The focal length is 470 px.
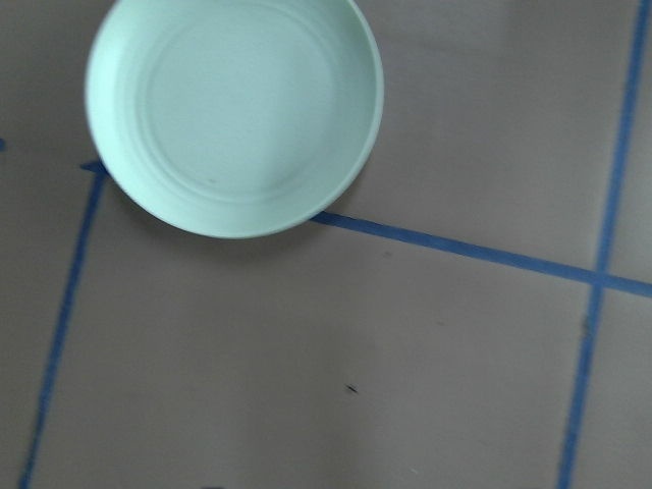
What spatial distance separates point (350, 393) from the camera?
370 millimetres

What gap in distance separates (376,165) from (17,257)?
12.20 inches

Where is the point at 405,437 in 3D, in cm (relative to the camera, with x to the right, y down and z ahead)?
(6.1, 15.1, 36.5)

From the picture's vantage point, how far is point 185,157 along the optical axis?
380mm

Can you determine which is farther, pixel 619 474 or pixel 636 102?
pixel 636 102

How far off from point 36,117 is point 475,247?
1.262 ft

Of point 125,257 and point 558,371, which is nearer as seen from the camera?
point 558,371

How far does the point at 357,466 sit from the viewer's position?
365 mm

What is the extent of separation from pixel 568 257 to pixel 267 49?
0.964 feet

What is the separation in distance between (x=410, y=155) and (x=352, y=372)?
0.180 metres

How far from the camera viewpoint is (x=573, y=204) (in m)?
0.373

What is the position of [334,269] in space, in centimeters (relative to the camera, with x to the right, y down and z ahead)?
(0.6, 2.1, 37.9)

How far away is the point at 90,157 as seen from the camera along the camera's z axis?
39.8 centimetres

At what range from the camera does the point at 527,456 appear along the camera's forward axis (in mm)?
359

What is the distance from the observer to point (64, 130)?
400mm

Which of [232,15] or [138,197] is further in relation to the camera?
[232,15]

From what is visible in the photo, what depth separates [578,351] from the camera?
1.191ft

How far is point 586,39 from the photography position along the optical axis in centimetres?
38.3

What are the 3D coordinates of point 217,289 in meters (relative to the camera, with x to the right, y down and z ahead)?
(-0.089, 0.038, 0.384)

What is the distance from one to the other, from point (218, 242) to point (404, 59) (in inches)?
8.50

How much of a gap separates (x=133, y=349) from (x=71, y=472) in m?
0.110
